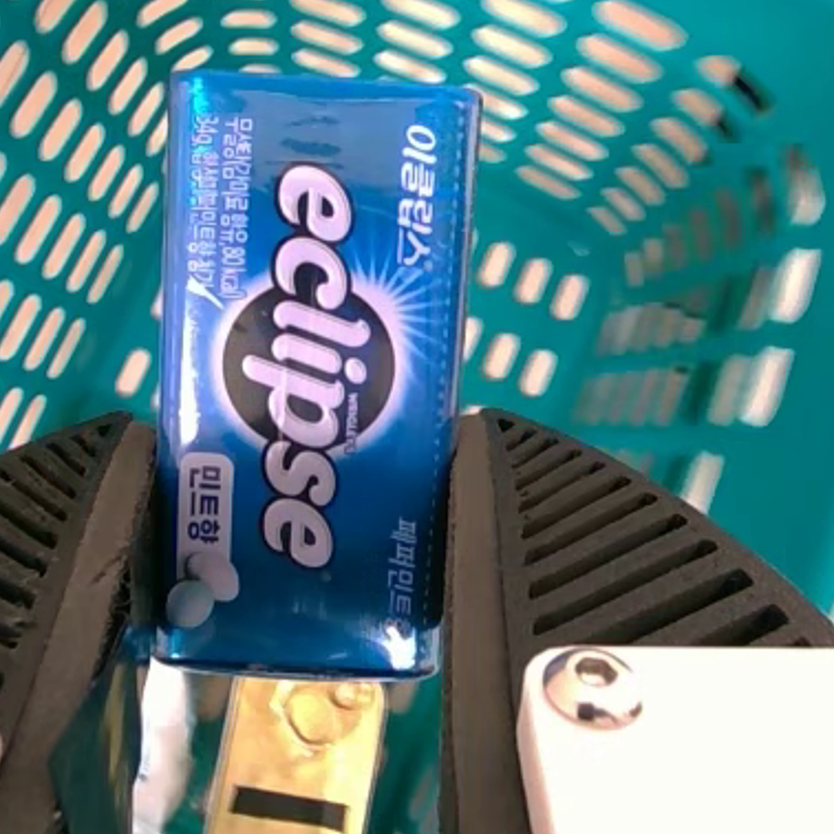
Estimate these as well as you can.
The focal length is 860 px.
Operator: Judging by the image, how wide do you think the blue box at pixel (321, 195) is? In mm, please. Digits only.
Robot: 38
Operator: How far is the blue box at pixel (321, 195) from me, looking through this camera? In mm, please. Digits only.
Robot: 107
Operator: Roughly how long would you say the blue box at pixel (321, 195) is? In mm, please. Digits only.
Robot: 76
